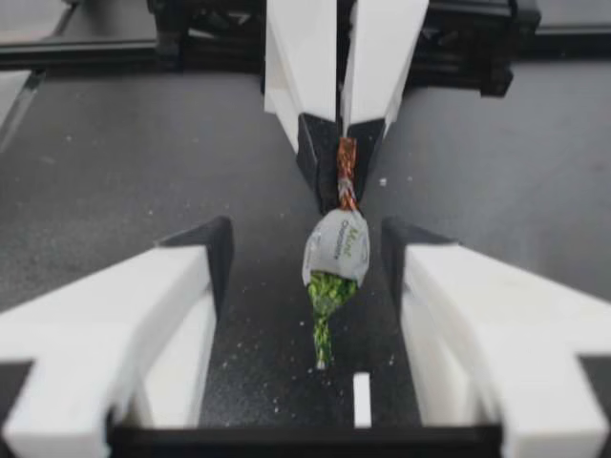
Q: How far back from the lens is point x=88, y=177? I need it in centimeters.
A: 49.9 cm.
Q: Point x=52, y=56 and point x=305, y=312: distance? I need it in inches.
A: 15.7 in.
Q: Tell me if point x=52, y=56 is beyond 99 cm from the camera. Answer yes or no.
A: No.
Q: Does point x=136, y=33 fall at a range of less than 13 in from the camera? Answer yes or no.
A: No.
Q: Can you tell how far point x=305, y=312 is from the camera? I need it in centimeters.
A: 40.5 cm.
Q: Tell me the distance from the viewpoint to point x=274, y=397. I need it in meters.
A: 0.366 m.
